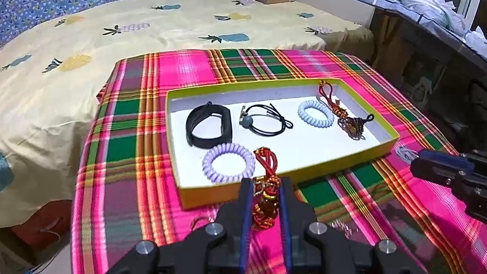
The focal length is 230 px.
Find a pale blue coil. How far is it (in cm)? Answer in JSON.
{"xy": [322, 123], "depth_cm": 30.5}
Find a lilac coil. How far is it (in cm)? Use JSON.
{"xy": [223, 149], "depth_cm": 24.0}
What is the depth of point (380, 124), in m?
0.302
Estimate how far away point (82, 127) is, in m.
0.350
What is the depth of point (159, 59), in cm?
38.7
